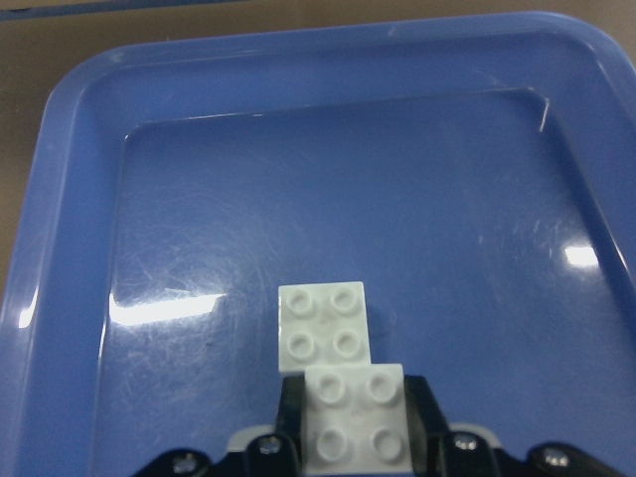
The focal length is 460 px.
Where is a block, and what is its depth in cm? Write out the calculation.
Location: (321, 315)
Edges: (279, 329), (366, 324)
Span in pixels = √((366 - 279)² + (329 - 324)²) = 87 px
Actual span ≈ 3.0 cm
Depth = focal length × actual span / span in pixels = 460 × 3.0 / 87 = 15.9 cm
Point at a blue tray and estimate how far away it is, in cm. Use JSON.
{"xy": [442, 163], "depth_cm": 21.9}
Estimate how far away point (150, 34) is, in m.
0.270
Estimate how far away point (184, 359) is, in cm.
17.8
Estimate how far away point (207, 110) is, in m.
0.234
